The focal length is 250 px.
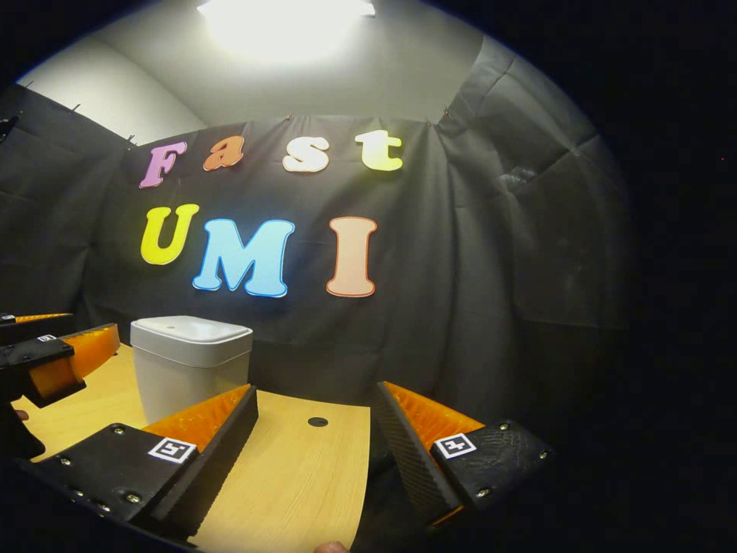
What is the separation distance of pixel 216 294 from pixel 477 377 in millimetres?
891

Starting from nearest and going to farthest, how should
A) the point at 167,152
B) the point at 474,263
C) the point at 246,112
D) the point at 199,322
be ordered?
the point at 199,322
the point at 474,263
the point at 167,152
the point at 246,112

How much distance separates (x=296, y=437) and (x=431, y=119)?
5.095ft

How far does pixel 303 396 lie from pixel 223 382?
460 mm

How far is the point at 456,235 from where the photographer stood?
79.9 cm

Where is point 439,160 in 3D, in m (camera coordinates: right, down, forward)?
(0.323, -0.542, 0.897)

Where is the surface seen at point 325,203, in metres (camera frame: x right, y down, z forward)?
(-0.143, -0.299, 0.839)

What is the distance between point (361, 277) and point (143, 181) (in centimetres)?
120.1

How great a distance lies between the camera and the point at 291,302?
77.7cm

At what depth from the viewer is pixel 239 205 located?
0.799 m

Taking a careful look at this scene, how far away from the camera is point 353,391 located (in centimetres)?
76.3

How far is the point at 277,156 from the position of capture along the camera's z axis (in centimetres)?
85.5

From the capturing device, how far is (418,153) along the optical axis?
0.912m

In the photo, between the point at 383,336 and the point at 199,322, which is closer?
the point at 199,322

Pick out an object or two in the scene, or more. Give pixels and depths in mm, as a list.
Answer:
- small dimple (171, 328): 321 mm
- bin (186, 369): 285 mm

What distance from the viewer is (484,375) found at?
571mm

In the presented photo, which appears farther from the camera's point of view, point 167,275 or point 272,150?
point 272,150

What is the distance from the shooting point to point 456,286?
0.751 metres
